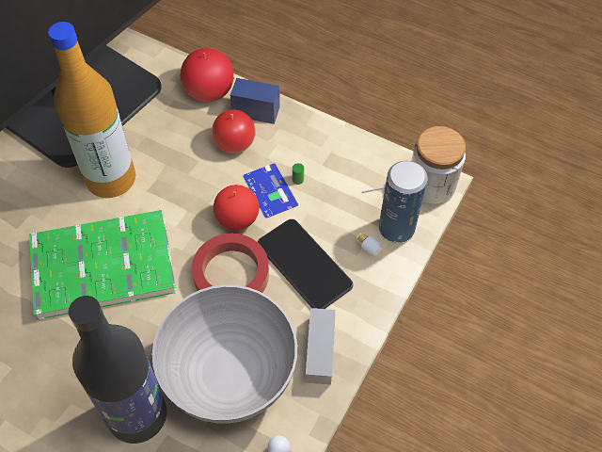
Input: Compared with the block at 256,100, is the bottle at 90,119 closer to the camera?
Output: Yes
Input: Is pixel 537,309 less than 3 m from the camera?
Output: Yes
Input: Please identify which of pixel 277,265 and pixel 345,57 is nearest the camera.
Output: pixel 277,265
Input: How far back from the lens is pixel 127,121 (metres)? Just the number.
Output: 1.27
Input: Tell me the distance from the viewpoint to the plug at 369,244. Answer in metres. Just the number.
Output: 1.13
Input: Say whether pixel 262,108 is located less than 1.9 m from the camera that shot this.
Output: Yes
